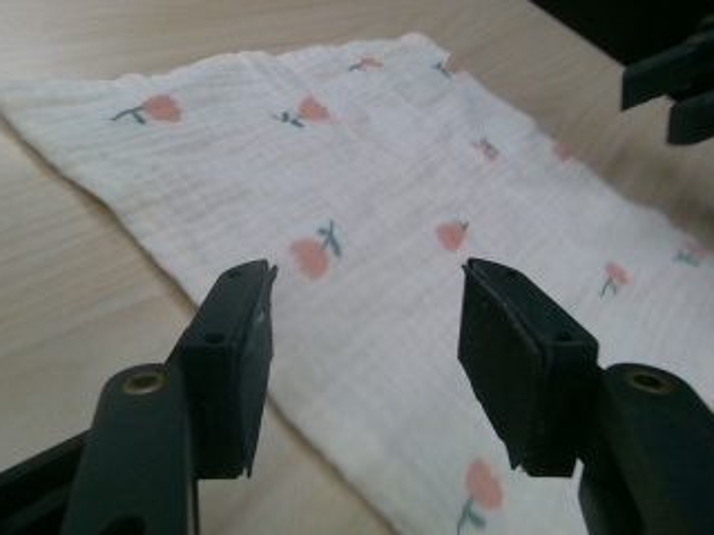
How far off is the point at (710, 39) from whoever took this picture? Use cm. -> The depth is 27.8 cm.
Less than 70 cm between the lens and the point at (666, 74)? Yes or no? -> yes
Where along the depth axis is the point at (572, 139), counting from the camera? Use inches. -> Depth: 13.8 in.
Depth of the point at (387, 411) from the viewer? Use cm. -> Around 16.8 cm.
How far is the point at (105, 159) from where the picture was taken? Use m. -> 0.188 m or so.
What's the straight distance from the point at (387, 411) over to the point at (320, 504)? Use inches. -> It comes to 1.6 in.
